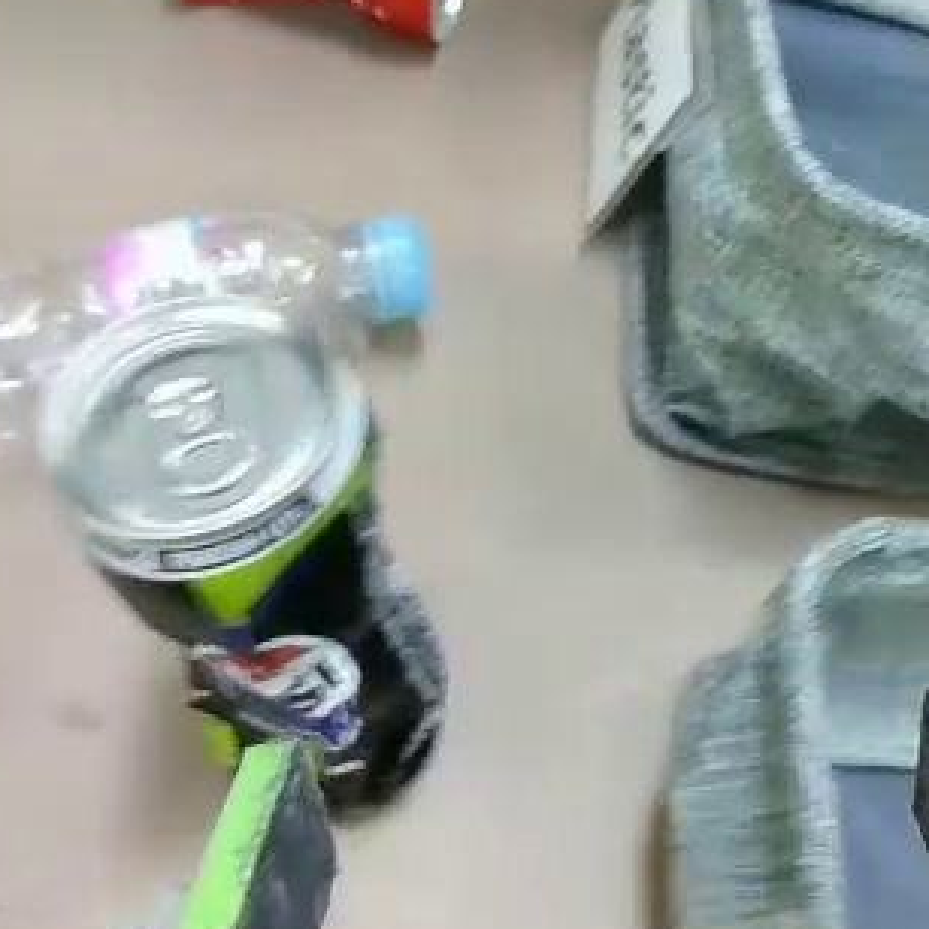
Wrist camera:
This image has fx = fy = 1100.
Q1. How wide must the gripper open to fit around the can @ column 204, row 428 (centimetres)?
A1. ~4.6 centimeters

